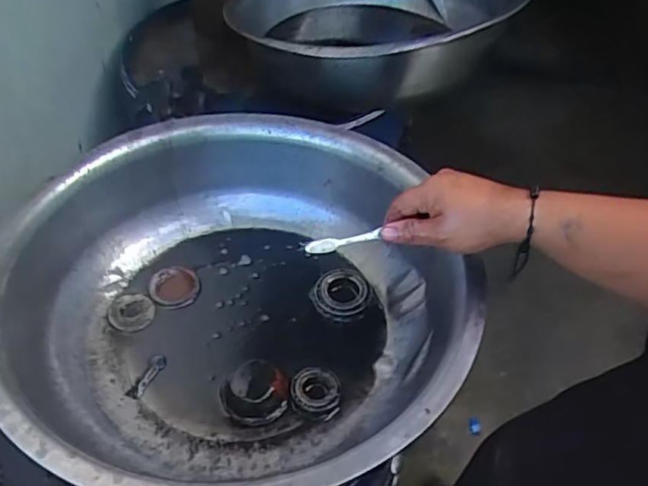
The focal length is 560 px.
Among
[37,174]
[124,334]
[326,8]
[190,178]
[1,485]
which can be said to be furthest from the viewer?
[326,8]

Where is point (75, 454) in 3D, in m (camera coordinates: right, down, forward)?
(-0.190, 0.162, 0.413)

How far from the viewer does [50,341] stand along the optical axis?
1.960 feet

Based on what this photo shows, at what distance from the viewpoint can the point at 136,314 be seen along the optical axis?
2.178 feet

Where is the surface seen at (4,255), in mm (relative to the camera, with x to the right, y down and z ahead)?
(-325, 13, 553)

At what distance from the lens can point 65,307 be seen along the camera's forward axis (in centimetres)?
62.8

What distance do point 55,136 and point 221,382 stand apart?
0.62 m

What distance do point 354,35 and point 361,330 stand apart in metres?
0.70

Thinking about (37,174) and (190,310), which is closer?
(190,310)

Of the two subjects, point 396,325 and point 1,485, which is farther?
point 396,325

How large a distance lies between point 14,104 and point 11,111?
0.037 feet

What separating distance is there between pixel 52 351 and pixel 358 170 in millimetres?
417

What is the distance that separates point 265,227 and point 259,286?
9.5cm

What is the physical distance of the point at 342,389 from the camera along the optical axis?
612 millimetres

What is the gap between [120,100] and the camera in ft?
3.25

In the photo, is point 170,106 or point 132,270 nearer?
point 132,270

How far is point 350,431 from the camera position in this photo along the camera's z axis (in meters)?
0.58

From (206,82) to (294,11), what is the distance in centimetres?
25.1

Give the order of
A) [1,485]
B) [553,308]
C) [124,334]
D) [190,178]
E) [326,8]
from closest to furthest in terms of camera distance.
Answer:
[1,485] → [124,334] → [190,178] → [326,8] → [553,308]

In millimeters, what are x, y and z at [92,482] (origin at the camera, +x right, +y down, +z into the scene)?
(-170, 176, 396)

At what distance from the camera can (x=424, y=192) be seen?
51.9 centimetres

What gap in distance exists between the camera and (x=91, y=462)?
1.347ft

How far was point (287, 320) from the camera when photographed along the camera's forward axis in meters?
0.68
